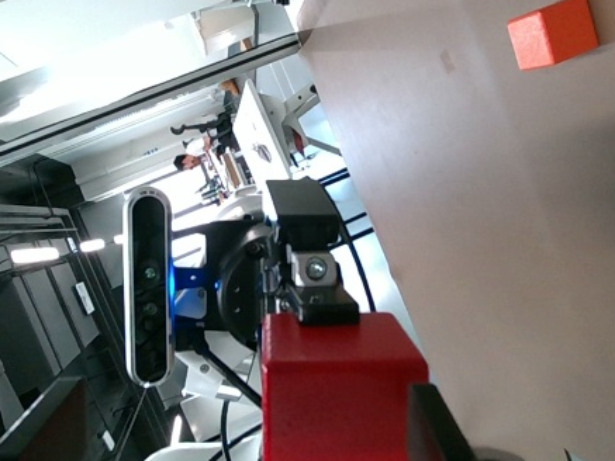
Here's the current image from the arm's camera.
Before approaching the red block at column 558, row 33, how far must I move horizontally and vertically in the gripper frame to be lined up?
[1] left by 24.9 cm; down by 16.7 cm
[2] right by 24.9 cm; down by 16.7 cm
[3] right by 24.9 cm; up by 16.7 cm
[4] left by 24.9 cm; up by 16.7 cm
[3]

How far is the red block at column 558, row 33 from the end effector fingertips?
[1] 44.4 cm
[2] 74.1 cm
[1]

